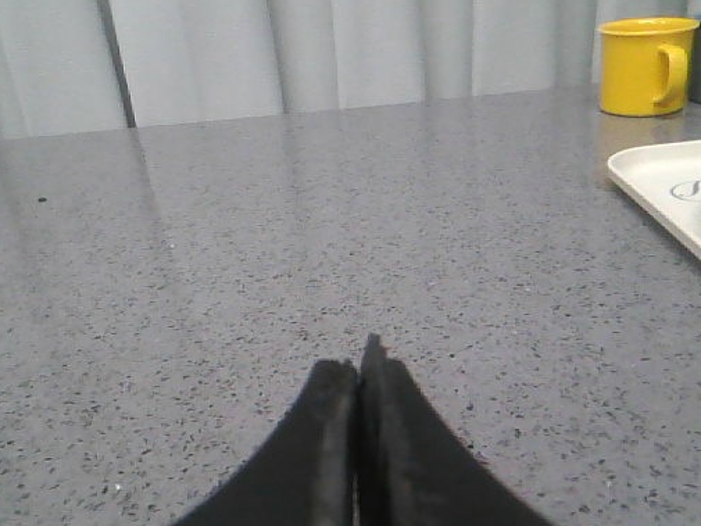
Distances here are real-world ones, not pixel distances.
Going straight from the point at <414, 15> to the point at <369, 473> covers 25 inches.
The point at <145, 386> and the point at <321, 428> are 8 inches apart.
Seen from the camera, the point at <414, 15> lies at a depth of 26 inches.
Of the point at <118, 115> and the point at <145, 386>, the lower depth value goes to the point at <145, 386>.
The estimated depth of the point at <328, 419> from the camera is 4 inches.
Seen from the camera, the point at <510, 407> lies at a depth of 9 inches.
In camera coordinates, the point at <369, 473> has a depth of 4 inches.
